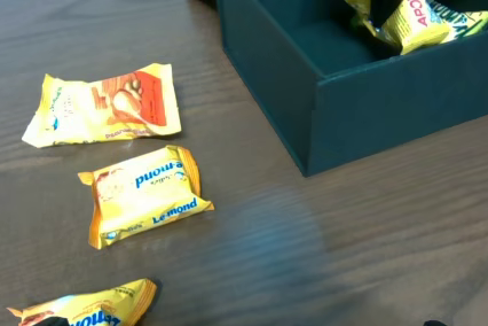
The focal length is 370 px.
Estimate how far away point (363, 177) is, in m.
0.259
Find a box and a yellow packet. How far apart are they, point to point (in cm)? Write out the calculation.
Box: at (351, 99), depth: about 21.4 cm
Yellow packet: at (119, 108), depth: about 28.0 cm
Offset across the image: about 15.6 cm
Depth offset = 28.0 - 21.4 = 6.6 cm
Straight-line distance = sqrt(offset across the image^2 + depth offset^2) = sqrt(15.6^2 + 6.6^2) = 16.9 cm
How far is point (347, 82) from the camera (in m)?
0.203
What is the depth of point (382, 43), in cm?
34.6
